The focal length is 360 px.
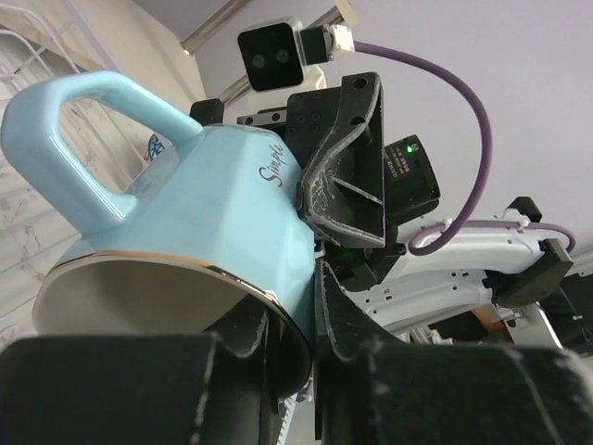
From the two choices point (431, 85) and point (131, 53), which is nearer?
point (131, 53)

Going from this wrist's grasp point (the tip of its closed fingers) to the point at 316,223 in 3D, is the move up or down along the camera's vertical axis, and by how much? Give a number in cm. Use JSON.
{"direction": "up", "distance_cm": 1.9}

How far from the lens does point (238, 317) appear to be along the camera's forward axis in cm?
8.8

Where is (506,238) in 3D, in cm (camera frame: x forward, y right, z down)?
(39.1, 22.2, 1.6)

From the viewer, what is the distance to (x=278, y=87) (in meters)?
0.258

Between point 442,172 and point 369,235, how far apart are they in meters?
0.567

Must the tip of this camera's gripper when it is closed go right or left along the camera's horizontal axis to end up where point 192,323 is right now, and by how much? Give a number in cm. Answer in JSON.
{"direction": "left", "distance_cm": 4.2}

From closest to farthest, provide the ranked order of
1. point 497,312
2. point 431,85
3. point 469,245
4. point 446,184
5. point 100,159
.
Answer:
point 469,245
point 100,159
point 497,312
point 431,85
point 446,184

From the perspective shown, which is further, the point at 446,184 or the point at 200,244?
the point at 446,184

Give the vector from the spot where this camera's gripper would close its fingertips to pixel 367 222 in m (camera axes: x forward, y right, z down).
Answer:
(0.040, 0.036, -0.020)

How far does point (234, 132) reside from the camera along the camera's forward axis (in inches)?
5.61

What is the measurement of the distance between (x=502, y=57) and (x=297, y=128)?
21.88 inches

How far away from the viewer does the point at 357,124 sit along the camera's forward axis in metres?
0.189

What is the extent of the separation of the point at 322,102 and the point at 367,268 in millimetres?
161

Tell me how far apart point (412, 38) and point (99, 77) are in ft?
2.119

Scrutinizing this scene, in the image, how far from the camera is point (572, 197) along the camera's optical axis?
0.631m

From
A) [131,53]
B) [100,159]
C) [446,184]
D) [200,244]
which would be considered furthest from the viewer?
[446,184]

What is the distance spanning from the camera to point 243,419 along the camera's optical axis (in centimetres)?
6.1

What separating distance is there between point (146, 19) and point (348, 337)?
684mm

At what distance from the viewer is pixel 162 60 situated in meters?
0.573

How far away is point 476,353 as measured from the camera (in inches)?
1.30

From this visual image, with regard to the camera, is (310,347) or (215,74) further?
(215,74)

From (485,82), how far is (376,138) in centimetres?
54.0

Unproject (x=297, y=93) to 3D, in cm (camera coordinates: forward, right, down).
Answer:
(23.3, -0.2, -8.4)

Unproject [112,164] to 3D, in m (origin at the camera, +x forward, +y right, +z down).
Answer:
(0.477, -0.250, -0.079)

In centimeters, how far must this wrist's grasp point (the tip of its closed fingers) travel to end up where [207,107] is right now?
14.4

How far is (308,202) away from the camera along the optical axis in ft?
0.435
